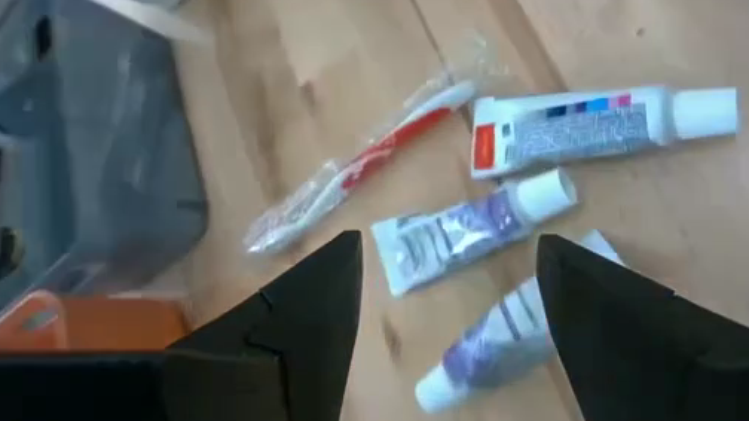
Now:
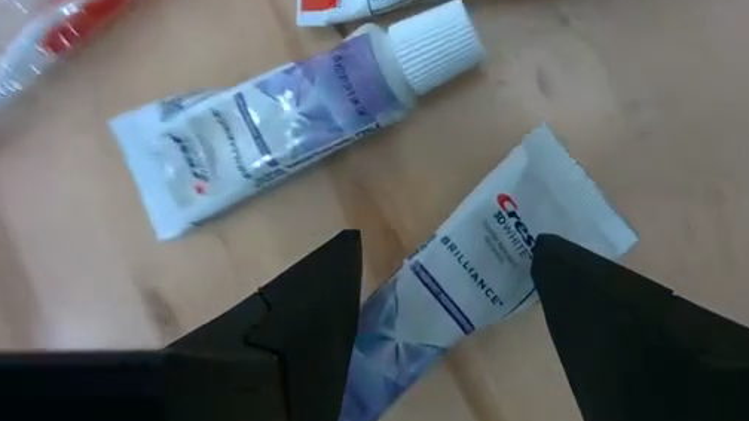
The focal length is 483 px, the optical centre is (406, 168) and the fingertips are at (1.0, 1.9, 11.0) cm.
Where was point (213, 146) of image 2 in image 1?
[424, 246]
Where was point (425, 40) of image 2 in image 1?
[537, 193]
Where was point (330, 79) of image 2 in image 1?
[485, 213]
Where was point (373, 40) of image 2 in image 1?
[508, 193]
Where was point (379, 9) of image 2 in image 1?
[517, 169]
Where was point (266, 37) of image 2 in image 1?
[455, 182]
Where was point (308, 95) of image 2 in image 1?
[473, 222]
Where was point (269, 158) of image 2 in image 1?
[453, 254]
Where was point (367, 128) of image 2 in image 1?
[506, 240]
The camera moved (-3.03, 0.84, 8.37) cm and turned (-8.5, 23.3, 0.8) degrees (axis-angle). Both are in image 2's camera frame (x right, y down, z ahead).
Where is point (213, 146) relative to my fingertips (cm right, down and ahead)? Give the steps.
Match in image 1: (424, 246)
Lens distortion: small
Without the rotation = (424, 246) rotated by (8.5, -23.3, -0.8) degrees = (220, 177)
Disparity in y = 177 - 146 = 31 px
Pixels from centre = 177 - 168 = 9 px
Depth = (focal length * move down - pixels from centre * move ahead) / disparity = (483 * 0.84 - 9 * 8.37) / 31 = (405.72 - 75.33) / 31 = 330.39 / 31 = 10.7 cm
Right of the camera = (x - centre x) * depth / focal length = (213 - 406) * 10.7 / 483 = -4.3 cm
Down from the camera = (y - centre y) * depth / focal length = (146 - 168) * 10.7 / 483 = -0.5 cm
Offset = (right, down, depth) - fingertips = (-4.3, -0.5, 10.7) - (1.0, 1.9, 11.0) = (-5.3, -2.4, -0.3) cm
Would closing now pinch that exact spot? no
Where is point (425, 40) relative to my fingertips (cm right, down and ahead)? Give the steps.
Match in image 1: (537, 193)
Lens distortion: small
Without the rotation = (537, 193) rotated by (8.5, -23.3, -0.8) degrees = (337, 120)
Disparity in x = 337 - 425 = -88 px
Pixels from centre = 337 - 406 = -69 px
Depth = (focal length * move right - pixels from centre * move ahead) / disparity = (483 * (-3.03) - (-69) * 8.37) / (-88) = (-1463.49 - (-577.53)) / (-88) = -885.96 / (-88) = 10.1 cm
Right of the camera = (x - centre x) * depth / focal length = (425 - 406) * 10.1 / 483 = 0.4 cm
Down from the camera = (y - centre y) * depth / focal length = (40 - 168) * 10.1 / 483 = -2.7 cm
Offset = (right, down, depth) - fingertips = (0.4, -2.7, 10.1) - (1.0, 1.9, 11.0) = (-0.6, -4.6, -0.9) cm
Would closing now pinch that exact spot? no
